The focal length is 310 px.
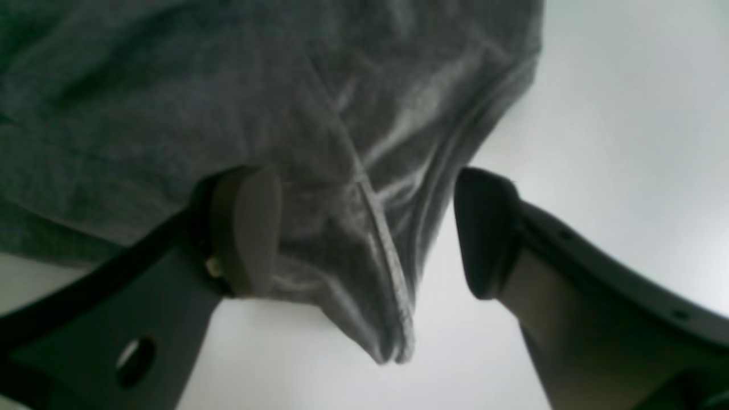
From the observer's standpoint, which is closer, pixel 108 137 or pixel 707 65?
pixel 108 137

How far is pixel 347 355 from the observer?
0.20 m

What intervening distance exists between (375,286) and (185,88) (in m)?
0.15

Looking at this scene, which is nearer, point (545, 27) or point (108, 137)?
point (108, 137)

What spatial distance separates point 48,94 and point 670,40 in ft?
1.11

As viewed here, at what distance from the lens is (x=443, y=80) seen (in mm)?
181

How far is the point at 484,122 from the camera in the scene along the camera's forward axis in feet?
0.62

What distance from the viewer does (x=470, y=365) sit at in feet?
0.71

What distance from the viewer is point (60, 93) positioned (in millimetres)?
133

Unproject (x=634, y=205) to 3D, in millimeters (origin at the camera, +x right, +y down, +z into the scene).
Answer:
(184, 0, 212)

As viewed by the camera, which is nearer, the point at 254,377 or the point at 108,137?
the point at 108,137

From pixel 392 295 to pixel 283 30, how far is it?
6.47 inches

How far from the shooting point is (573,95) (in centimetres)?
19.5

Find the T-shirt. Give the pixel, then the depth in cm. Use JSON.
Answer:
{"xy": [171, 85], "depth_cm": 14.9}

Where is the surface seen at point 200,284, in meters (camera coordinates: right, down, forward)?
(-0.040, 0.019, 0.076)

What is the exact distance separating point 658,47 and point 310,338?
287 mm

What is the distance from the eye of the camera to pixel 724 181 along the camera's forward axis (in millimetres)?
213

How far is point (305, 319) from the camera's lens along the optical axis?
19.8cm
